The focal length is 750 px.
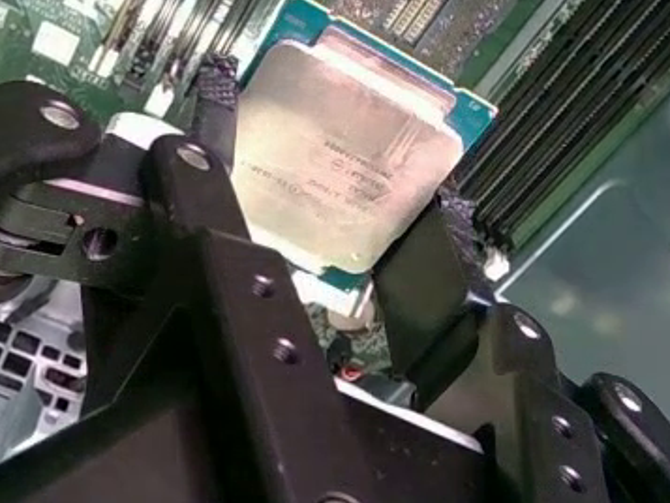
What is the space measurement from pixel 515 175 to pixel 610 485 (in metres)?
0.173

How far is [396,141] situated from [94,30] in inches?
5.48

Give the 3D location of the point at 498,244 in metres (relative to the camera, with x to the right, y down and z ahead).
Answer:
(0.059, -0.003, 0.280)

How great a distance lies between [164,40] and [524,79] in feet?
0.388

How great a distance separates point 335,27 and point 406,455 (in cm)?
8.2

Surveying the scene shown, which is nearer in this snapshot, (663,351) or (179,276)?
(179,276)

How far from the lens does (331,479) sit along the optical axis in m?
0.067

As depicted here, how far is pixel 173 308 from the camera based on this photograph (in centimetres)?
8.8

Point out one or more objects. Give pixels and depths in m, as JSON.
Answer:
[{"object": "cpu", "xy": [365, 151], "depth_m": 0.141}]

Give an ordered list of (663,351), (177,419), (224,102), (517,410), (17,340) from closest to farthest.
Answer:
(177,419)
(517,410)
(224,102)
(663,351)
(17,340)

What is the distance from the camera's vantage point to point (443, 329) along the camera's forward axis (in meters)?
0.133

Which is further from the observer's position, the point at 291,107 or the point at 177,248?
the point at 291,107

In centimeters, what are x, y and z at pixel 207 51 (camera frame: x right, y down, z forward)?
(-4.1, -6.5, 23.6)

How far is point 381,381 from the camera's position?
13.32 inches

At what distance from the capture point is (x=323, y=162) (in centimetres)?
14.2

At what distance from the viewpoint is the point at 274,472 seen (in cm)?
6.4

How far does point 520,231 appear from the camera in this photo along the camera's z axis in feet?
0.942

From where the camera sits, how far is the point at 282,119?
137 millimetres
